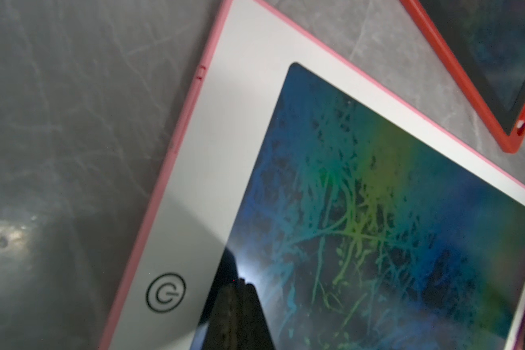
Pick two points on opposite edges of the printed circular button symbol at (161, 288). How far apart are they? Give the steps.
Actual size ≈ 1.1 cm
Opposite edges: (153, 280), (177, 304)
Apparent size = √((177 - 153)² + (304 - 280)²) = 34 px
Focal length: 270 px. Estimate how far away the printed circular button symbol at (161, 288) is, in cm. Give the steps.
Distance from the camera = focal length · actual size / apparent size = 270 · 1.1 / 34 = 8.7 cm
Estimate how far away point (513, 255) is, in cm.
16.3
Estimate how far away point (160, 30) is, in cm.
7.9
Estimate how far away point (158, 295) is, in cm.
8.5
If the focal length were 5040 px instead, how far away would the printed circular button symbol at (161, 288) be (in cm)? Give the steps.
Distance from the camera = focal length · actual size / apparent size = 5040 · 1.1 / 34 = 163.1 cm
